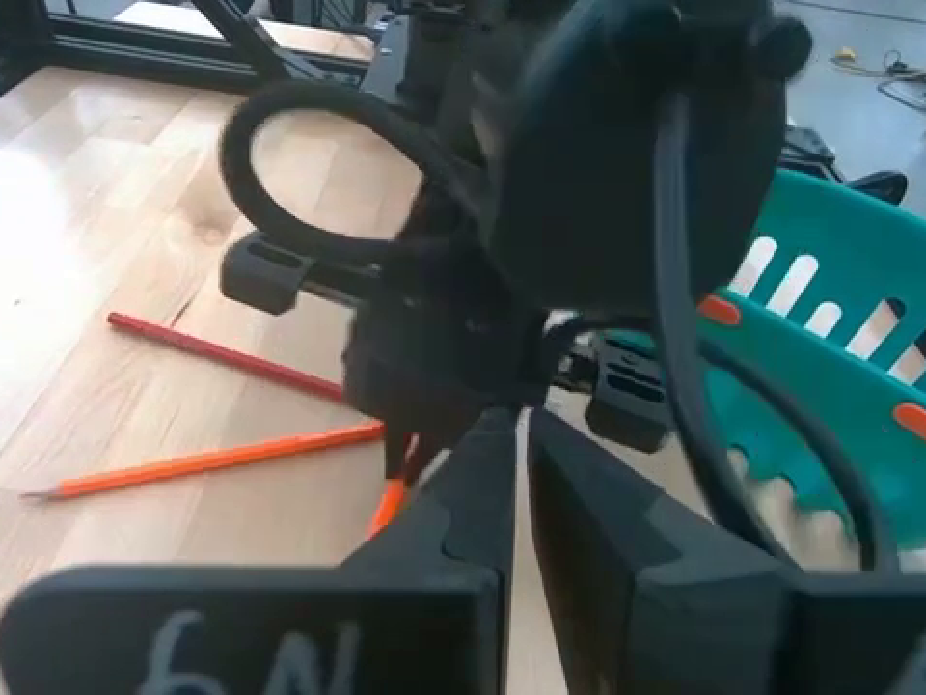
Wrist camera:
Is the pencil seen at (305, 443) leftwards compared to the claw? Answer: yep
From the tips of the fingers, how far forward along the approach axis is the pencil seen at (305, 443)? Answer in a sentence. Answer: The axial distance from the jaws to the pencil seen at (305, 443) is 17.4cm.
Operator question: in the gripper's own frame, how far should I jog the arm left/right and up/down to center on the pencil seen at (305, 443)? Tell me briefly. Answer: You'd move 8.1cm to the left and 9.5cm down.
